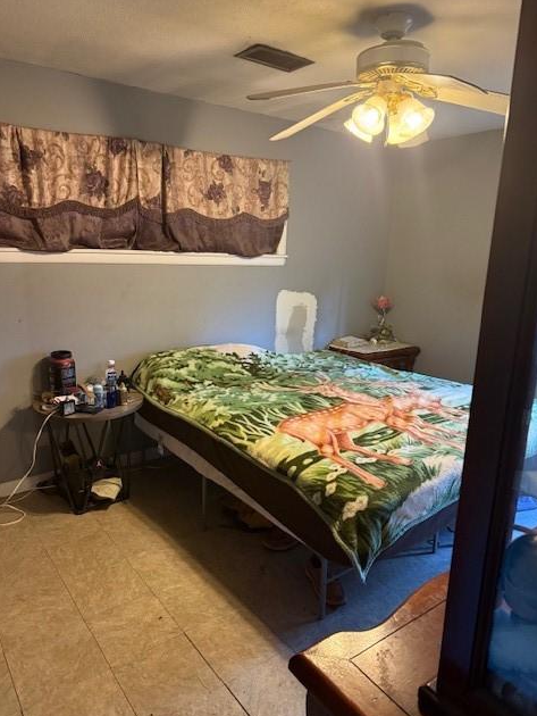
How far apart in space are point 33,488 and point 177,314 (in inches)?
54.5

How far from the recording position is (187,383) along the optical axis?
2.95 meters

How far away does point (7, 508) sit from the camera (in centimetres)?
284

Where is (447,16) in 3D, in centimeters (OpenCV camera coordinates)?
(67, -127, 191)

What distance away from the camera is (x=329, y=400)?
2.84 meters

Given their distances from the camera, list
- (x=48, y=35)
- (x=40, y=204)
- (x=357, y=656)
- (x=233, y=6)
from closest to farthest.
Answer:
(x=357, y=656) → (x=233, y=6) → (x=48, y=35) → (x=40, y=204)

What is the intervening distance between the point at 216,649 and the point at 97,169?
251 centimetres

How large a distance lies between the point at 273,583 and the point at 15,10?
2568 millimetres

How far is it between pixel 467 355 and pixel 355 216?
1.45m

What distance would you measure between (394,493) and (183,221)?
7.25ft

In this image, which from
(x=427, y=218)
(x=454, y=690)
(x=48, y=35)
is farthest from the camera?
(x=427, y=218)

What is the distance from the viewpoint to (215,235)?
3447 millimetres

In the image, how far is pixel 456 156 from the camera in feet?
13.1

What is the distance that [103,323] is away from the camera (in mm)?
3142

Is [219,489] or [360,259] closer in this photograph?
[219,489]

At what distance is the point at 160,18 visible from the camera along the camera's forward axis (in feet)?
6.58

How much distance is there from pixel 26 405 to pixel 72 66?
1843mm

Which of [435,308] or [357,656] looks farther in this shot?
[435,308]

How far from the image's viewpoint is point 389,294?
4602mm

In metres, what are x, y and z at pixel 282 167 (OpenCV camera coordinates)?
(0.10, -1.38, 3.70)

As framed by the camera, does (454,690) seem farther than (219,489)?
No

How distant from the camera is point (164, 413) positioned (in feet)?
9.23

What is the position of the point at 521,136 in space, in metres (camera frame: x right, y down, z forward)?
(0.27, -0.23, 0.54)
